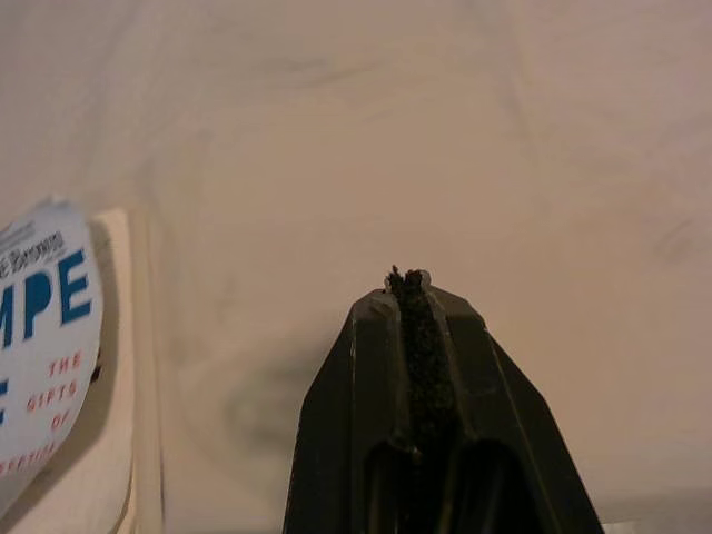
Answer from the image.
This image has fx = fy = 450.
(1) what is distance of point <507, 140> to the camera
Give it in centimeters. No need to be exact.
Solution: 25cm.
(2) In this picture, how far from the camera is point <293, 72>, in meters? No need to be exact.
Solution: I'd say 0.30m.
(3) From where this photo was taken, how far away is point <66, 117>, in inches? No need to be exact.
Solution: The depth is 13in.
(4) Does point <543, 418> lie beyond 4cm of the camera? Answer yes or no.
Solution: yes
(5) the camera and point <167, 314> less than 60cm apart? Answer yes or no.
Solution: yes
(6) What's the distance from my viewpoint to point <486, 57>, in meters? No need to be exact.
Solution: Maybe 0.27m.
